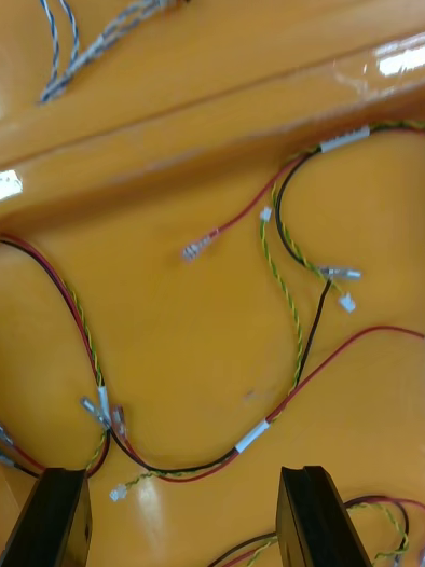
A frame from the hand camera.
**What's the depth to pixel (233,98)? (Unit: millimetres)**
Approx. 140 mm

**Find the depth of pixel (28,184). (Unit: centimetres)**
Approx. 14.4 cm

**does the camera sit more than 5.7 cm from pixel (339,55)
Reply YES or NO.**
YES

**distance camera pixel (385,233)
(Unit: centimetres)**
Approx. 21.8 cm

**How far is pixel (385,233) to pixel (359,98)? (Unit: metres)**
Approx. 0.092 m

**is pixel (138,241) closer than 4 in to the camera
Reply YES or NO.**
NO

